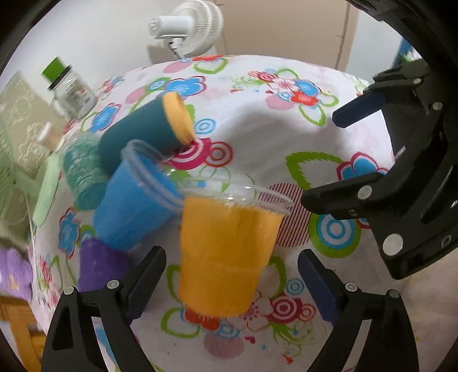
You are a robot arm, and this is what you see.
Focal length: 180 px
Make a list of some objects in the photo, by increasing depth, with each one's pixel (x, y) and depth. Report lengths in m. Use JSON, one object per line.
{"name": "orange plastic cup", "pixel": [229, 231], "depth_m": 0.086}
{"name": "blue plastic cup", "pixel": [141, 195], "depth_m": 0.102}
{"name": "purple cloth", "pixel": [100, 263], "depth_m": 0.109}
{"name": "dark teal cylinder", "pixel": [149, 123], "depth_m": 0.143}

